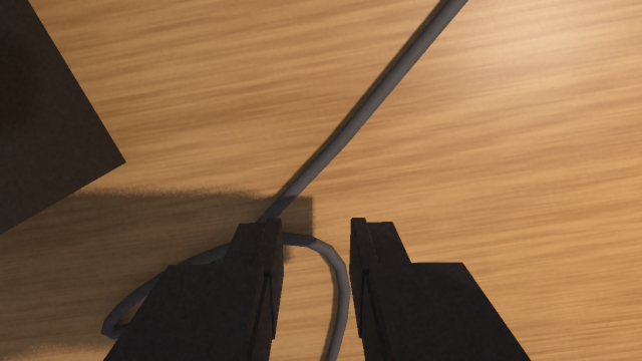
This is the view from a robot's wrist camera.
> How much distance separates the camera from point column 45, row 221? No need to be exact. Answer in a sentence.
Looking through the camera, point column 45, row 221 is about 165 millimetres away.
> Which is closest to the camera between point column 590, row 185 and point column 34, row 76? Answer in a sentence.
Between point column 590, row 185 and point column 34, row 76, the one closer to the camera is point column 34, row 76.
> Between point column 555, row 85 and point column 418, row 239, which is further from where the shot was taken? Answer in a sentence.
Comparing how far point column 418, row 239 and point column 555, row 85 are from the camera, the farther is point column 418, row 239.
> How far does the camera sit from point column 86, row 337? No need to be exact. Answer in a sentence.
Judging by eye, point column 86, row 337 is 191 millimetres from the camera.
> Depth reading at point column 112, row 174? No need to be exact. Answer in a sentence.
Relative to the camera, point column 112, row 174 sits at a depth of 156 millimetres.
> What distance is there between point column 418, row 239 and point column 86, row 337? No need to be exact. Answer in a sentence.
Between point column 418, row 239 and point column 86, row 337, the distance is 188 millimetres.
